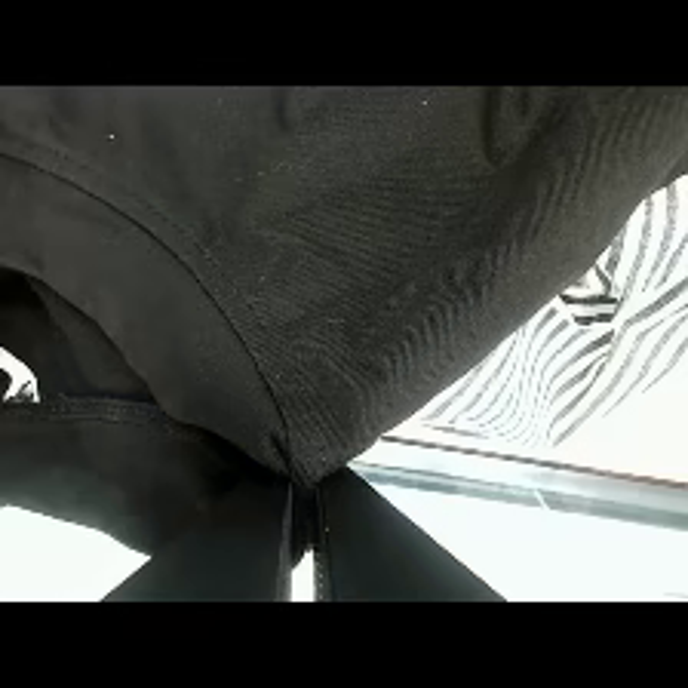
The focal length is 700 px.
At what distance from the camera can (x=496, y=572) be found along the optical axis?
378 mm

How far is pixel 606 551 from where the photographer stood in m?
0.371

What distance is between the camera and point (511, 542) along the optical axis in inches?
14.65

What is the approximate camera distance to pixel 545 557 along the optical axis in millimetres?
374

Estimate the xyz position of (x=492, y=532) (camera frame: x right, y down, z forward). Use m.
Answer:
(0.103, 0.080, 0.371)

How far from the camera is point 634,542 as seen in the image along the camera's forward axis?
369mm

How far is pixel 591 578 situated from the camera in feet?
1.237

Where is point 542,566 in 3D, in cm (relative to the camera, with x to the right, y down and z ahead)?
(13.0, 9.9, 37.6)

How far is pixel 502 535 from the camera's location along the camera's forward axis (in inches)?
14.61

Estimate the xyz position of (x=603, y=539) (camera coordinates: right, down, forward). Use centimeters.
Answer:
(16.0, 8.3, 36.9)

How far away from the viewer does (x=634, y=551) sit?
1.215 feet

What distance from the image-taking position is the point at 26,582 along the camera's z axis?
1.223 feet
